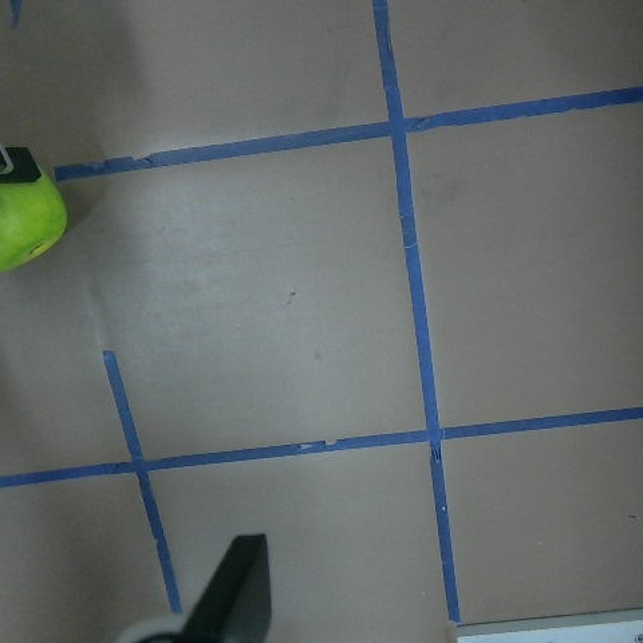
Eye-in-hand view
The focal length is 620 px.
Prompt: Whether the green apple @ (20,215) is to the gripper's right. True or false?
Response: False

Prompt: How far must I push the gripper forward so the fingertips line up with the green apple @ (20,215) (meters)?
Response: 0.238

